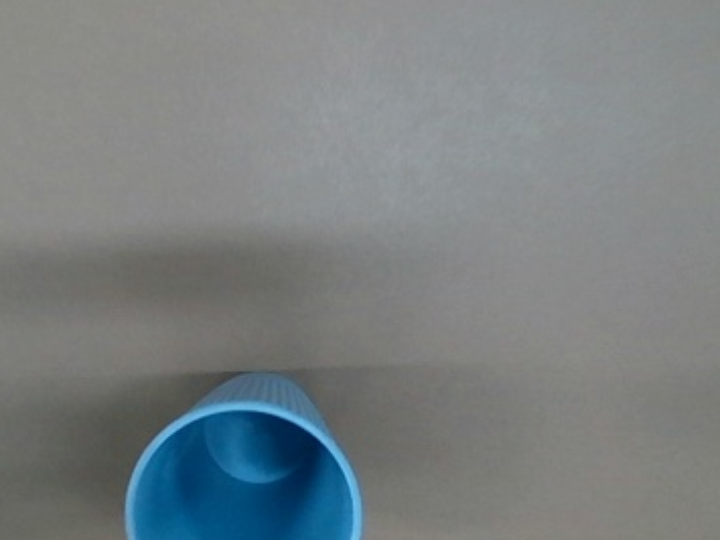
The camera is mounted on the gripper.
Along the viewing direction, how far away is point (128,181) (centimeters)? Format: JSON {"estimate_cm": 36.1}
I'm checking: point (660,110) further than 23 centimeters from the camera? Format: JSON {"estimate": true}
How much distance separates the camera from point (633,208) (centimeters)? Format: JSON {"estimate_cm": 37.9}
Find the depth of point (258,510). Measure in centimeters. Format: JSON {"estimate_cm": 35.6}
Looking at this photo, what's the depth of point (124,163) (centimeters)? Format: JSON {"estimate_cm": 36.0}
